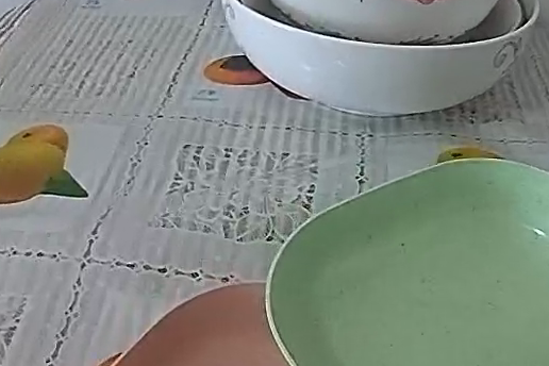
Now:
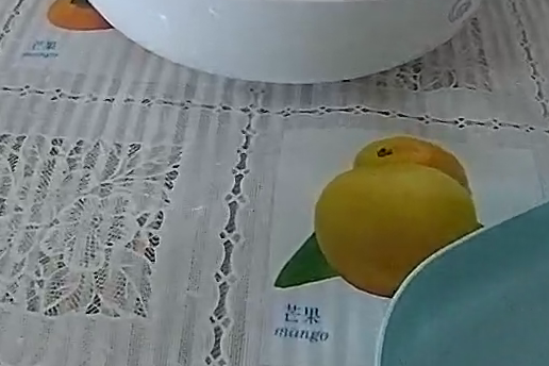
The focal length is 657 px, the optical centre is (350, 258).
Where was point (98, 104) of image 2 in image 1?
[254, 129]
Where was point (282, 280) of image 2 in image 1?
hidden
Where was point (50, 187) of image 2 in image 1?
[228, 175]
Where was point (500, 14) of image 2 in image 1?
[528, 77]
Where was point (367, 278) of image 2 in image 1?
hidden
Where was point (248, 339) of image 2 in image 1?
hidden
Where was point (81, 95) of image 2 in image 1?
[241, 123]
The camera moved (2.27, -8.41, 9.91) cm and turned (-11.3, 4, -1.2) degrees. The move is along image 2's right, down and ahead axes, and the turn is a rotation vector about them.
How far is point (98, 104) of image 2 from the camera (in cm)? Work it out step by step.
In image 1: (254, 129)
Lens distortion: too large to triangulate
Depth by eye ≈ 24.1 cm
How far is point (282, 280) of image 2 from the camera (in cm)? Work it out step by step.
In image 1: hidden, so can't triangulate
Depth by eye ≈ 21.1 cm
